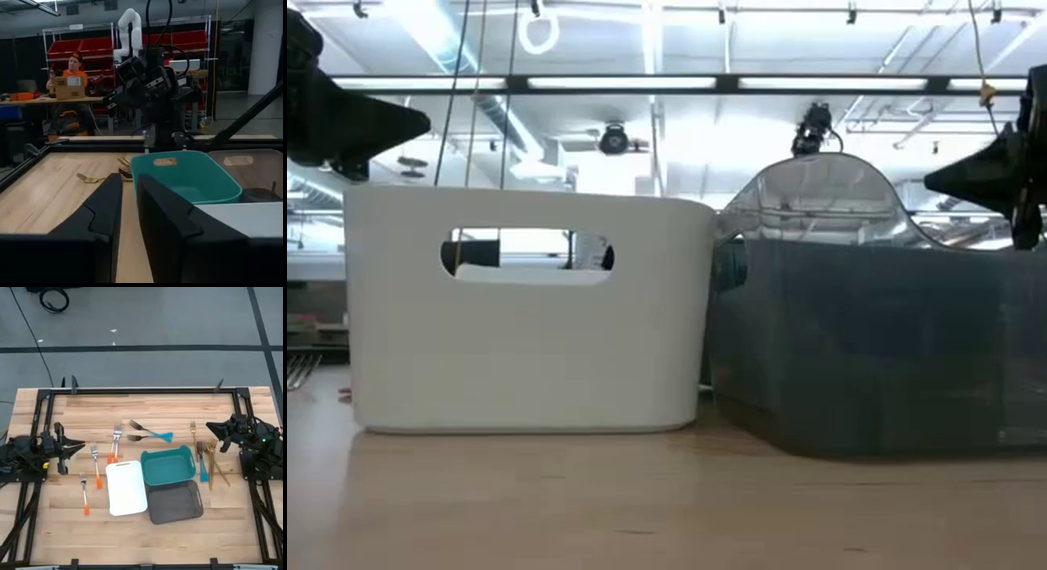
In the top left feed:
1. Would a 72 centimeters advance of the TCP along its approach vector fall short of the thin slit seen at x=130, y=212? Answer yes or no.
no
2. Which one, up or down in the camera frame, makes the tool point straight at the thin slit seen at x=130, y=212?
down
